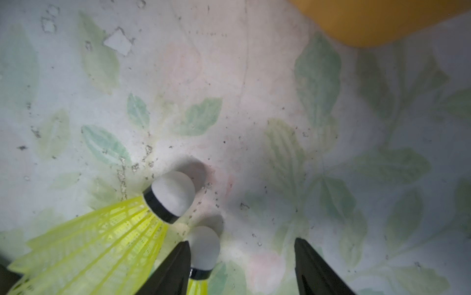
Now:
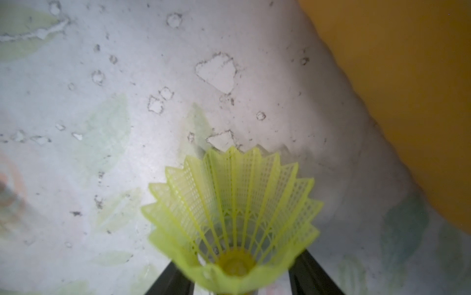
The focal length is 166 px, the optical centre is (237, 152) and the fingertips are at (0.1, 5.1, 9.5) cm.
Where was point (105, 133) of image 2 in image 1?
[18, 66]
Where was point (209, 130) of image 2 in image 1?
[101, 34]
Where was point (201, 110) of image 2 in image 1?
[88, 16]
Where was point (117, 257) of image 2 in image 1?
[69, 179]
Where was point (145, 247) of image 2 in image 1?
[88, 163]
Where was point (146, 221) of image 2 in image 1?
[80, 138]
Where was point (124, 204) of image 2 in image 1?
[56, 127]
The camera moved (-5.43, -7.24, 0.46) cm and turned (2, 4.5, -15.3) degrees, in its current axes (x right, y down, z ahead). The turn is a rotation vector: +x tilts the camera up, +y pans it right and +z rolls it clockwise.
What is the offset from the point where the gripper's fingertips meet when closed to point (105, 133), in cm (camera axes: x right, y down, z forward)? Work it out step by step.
Same point in image 1: (18, 66)
Lens distortion: small
With the camera's turn undone = (18, 66) rotated by (-2, -4.5, 15.3) degrees = (19, 4)
Shift in y = 4 - 133 = -129 px
Pixels from centre = 4 - 152 = -148 px
Depth = (focal length * move down - pixels from centre * move ahead) / shift = (166 * (-7.24) - (-148) * 0.46) / (-129) = (-1201.84 - (-68.08)) / (-129) = -1133.76 / (-129) = 8.8 cm
Right of the camera = (x - centre x) * depth / focal length = (105 - 237) * 8.8 / 166 = -7.0 cm
Down from the camera = (y - centre y) * depth / focal length = (133 - 152) * 8.8 / 166 = -1.0 cm
Offset = (right, down, depth) - fingertips = (-7.0, -1.0, 8.8) - (0.1, 5.1, 9.5) = (-7.1, -6.1, -0.7) cm
Between the fingers? no
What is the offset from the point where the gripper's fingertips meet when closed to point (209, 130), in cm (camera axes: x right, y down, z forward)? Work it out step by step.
Same point in image 1: (101, 34)
Lens distortion: small
With the camera's turn undone = (101, 34) rotated by (-2, -4.5, 15.3) degrees = (120, 1)
Shift in y = 1 - 130 = -129 px
Pixels from centre = 1 - 152 = -151 px
Depth = (focal length * move down - pixels from centre * move ahead) / shift = (166 * (-7.24) - (-151) * 0.46) / (-129) = (-1201.84 - (-69.46)) / (-129) = -1132.38 / (-129) = 8.8 cm
Right of the camera = (x - centre x) * depth / focal length = (209 - 237) * 8.8 / 166 = -1.5 cm
Down from the camera = (y - centre y) * depth / focal length = (130 - 152) * 8.8 / 166 = -1.2 cm
Offset = (right, down, depth) - fingertips = (-1.5, -1.2, 8.8) - (0.1, 5.1, 9.5) = (-1.6, -6.3, -0.7) cm
Between the fingers? no
